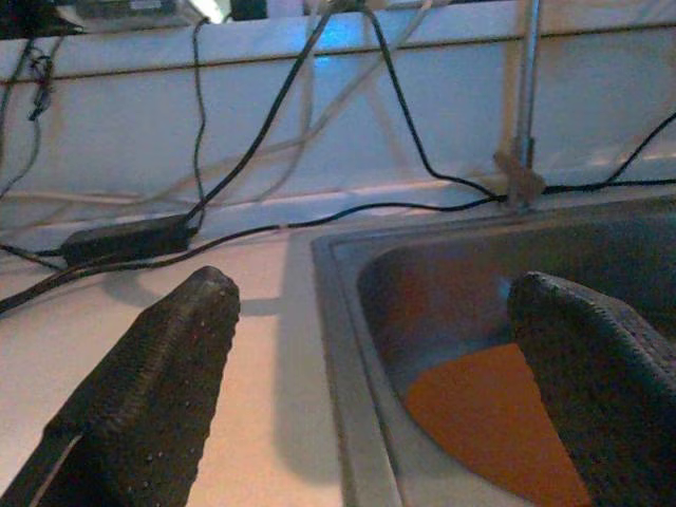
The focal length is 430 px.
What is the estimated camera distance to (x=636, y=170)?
57.0 cm

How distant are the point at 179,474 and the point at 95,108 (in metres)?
0.494

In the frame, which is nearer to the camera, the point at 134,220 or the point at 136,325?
the point at 136,325

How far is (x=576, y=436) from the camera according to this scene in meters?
0.076

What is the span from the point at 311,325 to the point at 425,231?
0.720 ft

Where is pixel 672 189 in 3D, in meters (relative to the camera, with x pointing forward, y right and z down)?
(0.549, 0.434, -0.091)

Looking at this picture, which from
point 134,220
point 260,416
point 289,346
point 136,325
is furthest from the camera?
point 134,220

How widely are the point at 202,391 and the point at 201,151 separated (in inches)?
17.70

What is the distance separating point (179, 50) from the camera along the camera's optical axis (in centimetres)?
44.1

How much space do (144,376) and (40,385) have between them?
290 mm

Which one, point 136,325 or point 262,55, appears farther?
point 262,55

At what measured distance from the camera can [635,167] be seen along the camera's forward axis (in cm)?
56.9

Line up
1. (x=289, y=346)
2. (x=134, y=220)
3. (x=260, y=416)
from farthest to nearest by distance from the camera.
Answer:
(x=134, y=220) > (x=289, y=346) > (x=260, y=416)

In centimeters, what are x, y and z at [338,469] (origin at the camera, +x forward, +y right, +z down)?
(20.0, 0.0, 9.9)

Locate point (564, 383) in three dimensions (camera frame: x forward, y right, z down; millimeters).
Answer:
(80, 43, 24)

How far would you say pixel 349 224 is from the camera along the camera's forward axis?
0.530m

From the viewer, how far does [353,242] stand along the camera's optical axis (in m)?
0.479

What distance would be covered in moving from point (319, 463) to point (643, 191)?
565 mm

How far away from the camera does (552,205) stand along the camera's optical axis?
540 millimetres

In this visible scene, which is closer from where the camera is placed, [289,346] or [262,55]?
[289,346]

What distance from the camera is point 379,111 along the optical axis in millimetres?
496

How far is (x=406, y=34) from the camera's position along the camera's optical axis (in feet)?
1.498

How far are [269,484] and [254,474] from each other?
0.033ft
